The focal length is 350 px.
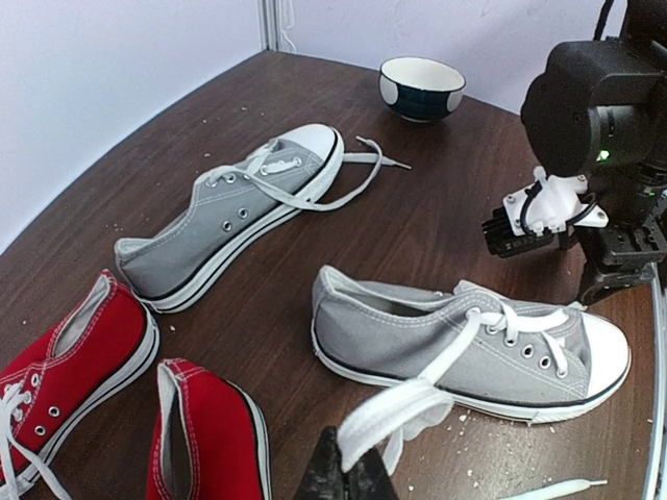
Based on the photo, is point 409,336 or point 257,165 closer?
point 409,336

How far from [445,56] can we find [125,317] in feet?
1.991

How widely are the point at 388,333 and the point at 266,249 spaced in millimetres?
153

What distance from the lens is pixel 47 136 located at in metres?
0.323

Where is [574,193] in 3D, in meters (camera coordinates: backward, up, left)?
(-0.207, 0.047, -0.163)

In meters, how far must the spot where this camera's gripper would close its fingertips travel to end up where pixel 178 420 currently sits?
0.115

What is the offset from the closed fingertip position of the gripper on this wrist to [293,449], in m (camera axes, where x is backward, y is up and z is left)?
(-0.114, -0.072, 0.034)

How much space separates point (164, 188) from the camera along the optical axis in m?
0.355

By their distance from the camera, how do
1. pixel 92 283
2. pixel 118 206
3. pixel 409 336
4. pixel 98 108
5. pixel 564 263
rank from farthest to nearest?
pixel 98 108 → pixel 118 206 → pixel 564 263 → pixel 92 283 → pixel 409 336

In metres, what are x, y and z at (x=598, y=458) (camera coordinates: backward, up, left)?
(-0.192, -0.155, -0.199)

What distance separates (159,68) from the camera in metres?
0.441

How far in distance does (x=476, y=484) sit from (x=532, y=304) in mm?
130

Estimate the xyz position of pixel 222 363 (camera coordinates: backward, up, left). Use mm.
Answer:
(-242, -76, 89)

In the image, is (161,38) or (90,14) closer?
(90,14)

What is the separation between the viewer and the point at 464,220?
13.14 inches

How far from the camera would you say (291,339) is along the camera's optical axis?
256mm

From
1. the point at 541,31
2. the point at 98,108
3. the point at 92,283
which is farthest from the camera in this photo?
the point at 541,31

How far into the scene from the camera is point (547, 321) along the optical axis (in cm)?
20.2

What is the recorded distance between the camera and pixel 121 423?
0.676ft

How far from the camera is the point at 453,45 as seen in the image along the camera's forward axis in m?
0.505

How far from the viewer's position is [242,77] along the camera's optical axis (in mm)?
524

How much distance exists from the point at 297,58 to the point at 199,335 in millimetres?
538

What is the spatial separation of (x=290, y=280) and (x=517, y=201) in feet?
0.631

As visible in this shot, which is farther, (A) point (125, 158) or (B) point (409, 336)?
(A) point (125, 158)

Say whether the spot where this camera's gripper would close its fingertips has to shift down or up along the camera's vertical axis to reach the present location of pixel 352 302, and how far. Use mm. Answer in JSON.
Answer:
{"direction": "up", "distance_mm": 29}

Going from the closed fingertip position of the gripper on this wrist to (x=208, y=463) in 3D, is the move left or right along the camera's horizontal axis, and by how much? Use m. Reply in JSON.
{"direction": "left", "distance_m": 0.074}

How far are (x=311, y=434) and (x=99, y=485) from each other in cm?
16.7
